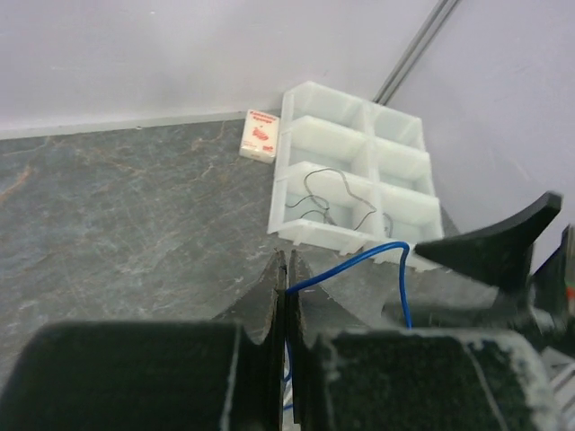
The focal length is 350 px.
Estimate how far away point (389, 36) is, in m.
0.77
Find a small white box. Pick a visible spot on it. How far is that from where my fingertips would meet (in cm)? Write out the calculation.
Where the fingertips would meet: pixel (287, 262), depth ≈ 14.9 cm
Small white box: pixel (258, 145), depth ≈ 67.6 cm
Ahead = object depth - fingertip depth = 67.6 - 14.9 = 52.7 cm
Right of the fingertips ≈ -6.4 cm
Down from the fingertips ≈ -15.5 cm
Straight-line distance = √(ahead² + right² + down²) = √(52.7² + (-6.4)² + (-15.5)²) = 55.3 cm
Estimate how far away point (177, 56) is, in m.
0.59
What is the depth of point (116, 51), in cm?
53.9
